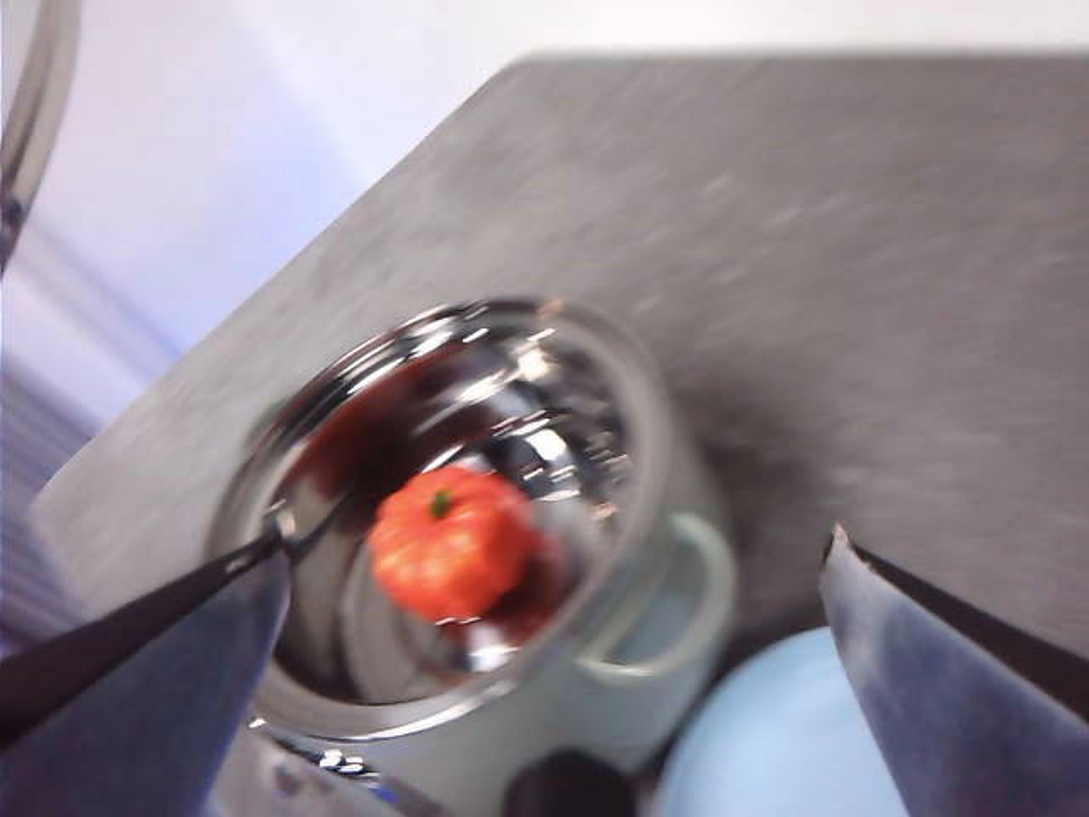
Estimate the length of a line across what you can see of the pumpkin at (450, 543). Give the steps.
Actual size ≈ 8.0 cm
Edge pixels: (393, 602), (509, 485)
Size in pixels = √((509 − 393)² + (602 − 485)²) = 165 px
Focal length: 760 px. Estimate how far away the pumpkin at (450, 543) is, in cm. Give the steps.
Distance from the camera = focal length × actual size ÷ size in pixels = 760 × 8.0 ÷ 165 = 36.8 cm
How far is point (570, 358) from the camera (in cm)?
39.9
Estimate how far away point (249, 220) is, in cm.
130.7
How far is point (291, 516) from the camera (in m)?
0.421
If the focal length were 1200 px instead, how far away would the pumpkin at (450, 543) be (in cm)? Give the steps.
Distance from the camera = focal length × actual size ÷ size in pixels = 1200 × 8.0 ÷ 165 = 58.2 cm
